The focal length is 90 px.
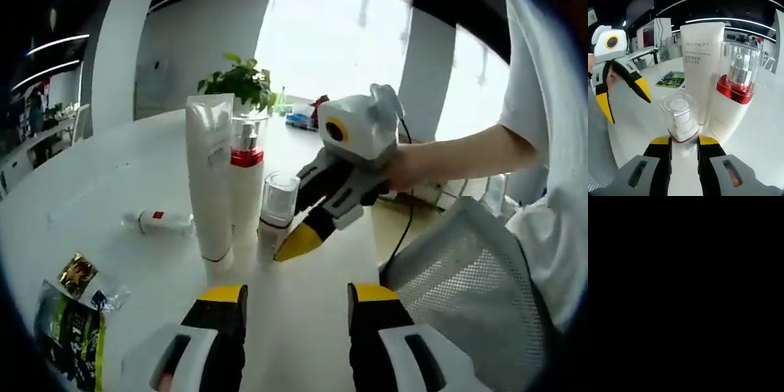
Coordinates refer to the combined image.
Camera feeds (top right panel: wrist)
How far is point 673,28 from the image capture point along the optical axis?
3983 mm

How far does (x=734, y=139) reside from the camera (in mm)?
147

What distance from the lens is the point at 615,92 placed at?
34.3 cm

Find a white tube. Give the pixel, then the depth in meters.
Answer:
[700,61], 0.091 meters

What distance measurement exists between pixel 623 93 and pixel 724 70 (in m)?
0.40

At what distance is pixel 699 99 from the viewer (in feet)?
0.38

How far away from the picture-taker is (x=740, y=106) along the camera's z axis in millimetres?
65

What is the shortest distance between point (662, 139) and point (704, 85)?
8.2 cm

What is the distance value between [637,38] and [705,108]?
96.6 cm

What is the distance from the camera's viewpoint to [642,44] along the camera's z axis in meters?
0.62

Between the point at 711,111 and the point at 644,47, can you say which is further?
the point at 644,47

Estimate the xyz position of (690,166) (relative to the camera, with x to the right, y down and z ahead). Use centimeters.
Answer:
(0.8, 11.8, 11.5)

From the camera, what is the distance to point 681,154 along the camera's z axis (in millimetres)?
135

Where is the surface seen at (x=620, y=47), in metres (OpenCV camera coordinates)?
(-0.133, -0.101, 0.114)

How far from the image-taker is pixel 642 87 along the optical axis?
0.450 ft

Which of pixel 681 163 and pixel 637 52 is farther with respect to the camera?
pixel 637 52

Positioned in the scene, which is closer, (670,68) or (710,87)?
(710,87)

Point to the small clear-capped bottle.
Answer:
(680, 118)

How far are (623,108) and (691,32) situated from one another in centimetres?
29.5

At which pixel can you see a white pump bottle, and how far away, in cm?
[733, 96], 6.6 cm
